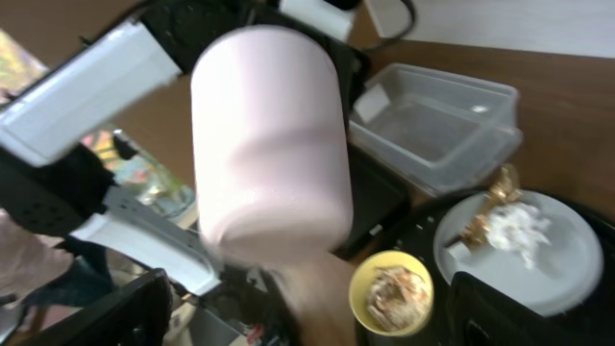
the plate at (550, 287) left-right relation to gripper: Right.
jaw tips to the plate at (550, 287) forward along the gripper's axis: 0.22 m.
